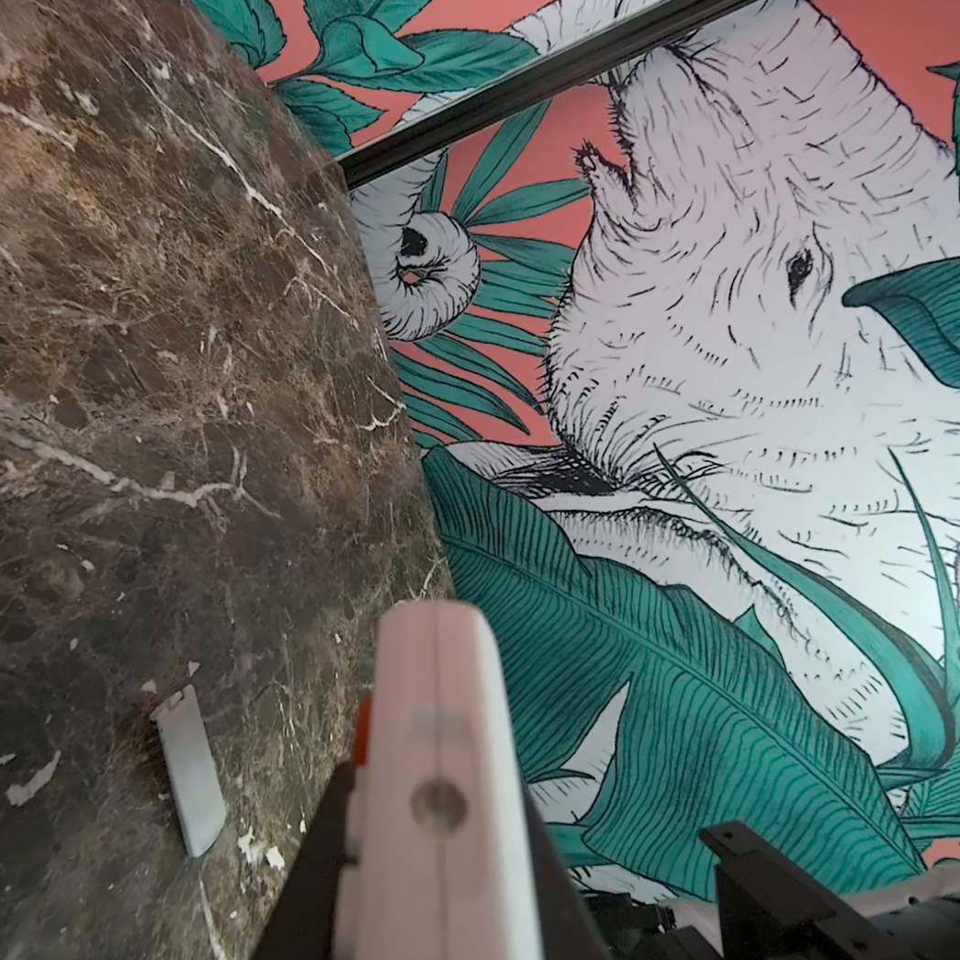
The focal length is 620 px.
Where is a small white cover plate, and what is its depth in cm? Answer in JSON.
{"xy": [188, 768], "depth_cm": 25.8}
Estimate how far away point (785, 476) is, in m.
0.697
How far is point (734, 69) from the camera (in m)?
0.727
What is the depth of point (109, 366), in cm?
28.9
